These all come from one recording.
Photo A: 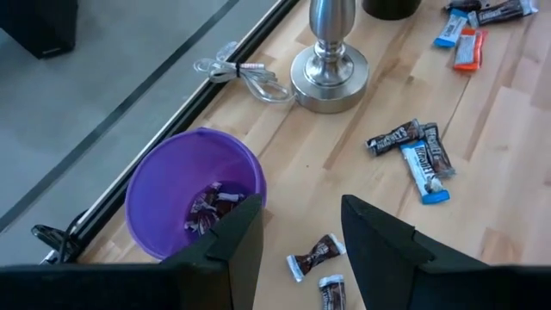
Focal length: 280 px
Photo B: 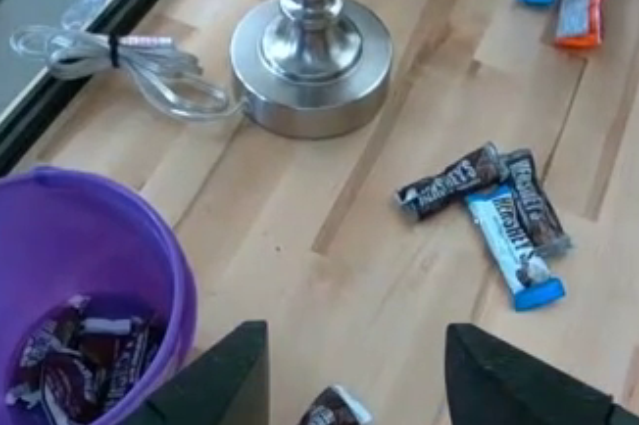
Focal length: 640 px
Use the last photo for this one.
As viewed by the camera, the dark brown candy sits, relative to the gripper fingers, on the right.
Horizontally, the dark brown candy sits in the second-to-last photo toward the right.
